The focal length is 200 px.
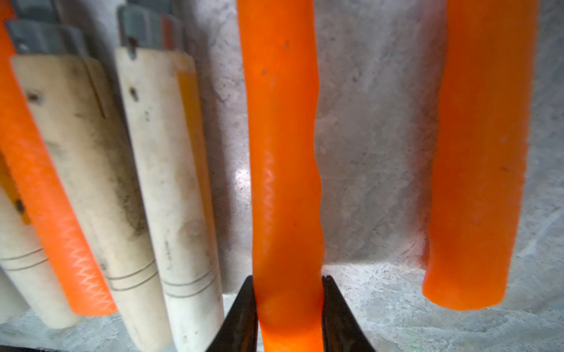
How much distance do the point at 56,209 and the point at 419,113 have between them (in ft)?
0.467

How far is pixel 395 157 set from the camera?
0.076m

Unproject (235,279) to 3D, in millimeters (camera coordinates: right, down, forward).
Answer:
(-29, 56, 112)

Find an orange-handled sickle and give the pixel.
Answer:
(283, 152)

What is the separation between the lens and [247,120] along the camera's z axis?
0.074m

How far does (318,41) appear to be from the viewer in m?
0.063

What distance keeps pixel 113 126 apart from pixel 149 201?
27mm

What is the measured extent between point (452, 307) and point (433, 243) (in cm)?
2.7

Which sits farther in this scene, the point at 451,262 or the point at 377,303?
the point at 377,303

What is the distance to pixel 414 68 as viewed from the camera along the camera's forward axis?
0.209ft

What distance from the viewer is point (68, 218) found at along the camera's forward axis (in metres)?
0.081

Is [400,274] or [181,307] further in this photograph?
[400,274]

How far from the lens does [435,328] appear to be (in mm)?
117

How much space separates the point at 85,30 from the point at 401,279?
162 mm

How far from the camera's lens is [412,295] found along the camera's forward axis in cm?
10.7

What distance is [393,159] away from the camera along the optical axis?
0.077 m

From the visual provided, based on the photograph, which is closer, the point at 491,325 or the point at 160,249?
the point at 160,249

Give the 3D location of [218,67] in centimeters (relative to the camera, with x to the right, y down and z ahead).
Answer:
(-2.3, -3.4, 6.7)
